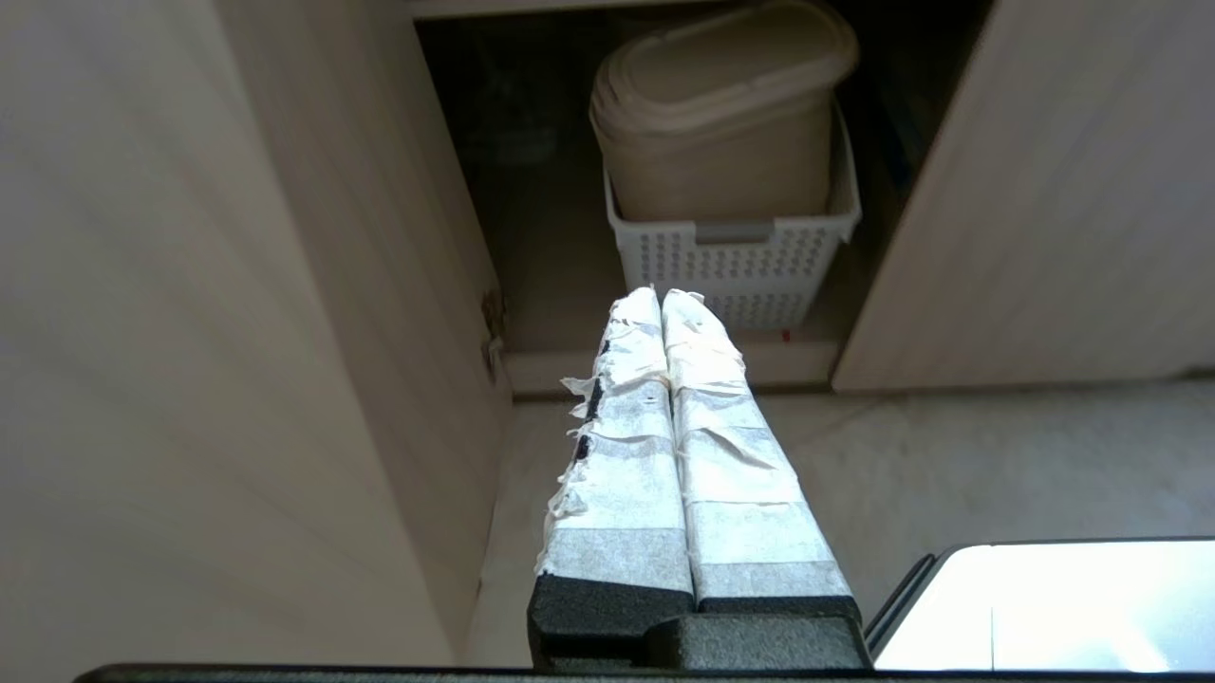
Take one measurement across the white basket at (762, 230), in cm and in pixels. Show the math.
Physical size ≈ 25.1 cm
Opposite edges: (624, 267), (859, 205)
Size in the image = √((859 − 624)² + (267 − 205)²) = 243 px
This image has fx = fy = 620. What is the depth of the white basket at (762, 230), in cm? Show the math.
Depth = focal length × physical size / size in the image = 620 × 25.1 / 243 = 64.0 cm
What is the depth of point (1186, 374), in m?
0.773
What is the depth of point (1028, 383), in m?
0.744
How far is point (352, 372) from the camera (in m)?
0.401
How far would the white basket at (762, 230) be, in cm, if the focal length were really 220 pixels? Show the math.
Depth = focal length × physical size / size in the image = 220 × 25.1 / 243 = 22.7 cm
